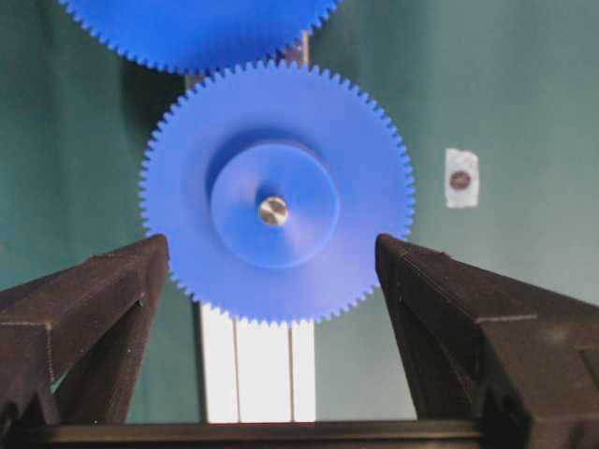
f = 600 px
| the spot at pixel (273, 388) to the spot at pixel (87, 221) dist (mm) | 149 |
| camera depth of the spot at pixel (87, 221) (mm) | 349 |
| true distance the spot at pixel (196, 377) to the spot at pixel (234, 254) (mm) | 128 |
| depth reading for the spot at pixel (234, 254) (mm) | 279 |
| the spot at pixel (349, 393) camera depth (mm) | 371 |
